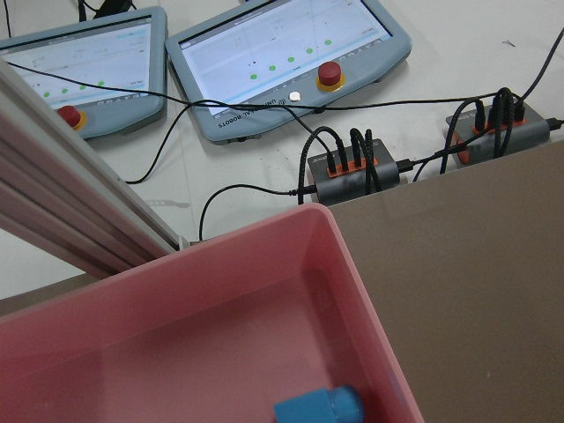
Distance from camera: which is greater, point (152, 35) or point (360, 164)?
Point (152, 35), by depth.
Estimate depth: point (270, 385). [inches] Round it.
Depth: 12 in.
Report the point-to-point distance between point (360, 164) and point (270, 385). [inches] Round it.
Close to 10 in.
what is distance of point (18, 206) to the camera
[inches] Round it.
That's 8 in.
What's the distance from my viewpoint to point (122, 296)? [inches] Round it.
11 in, roughly.
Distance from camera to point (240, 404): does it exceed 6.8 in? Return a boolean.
True
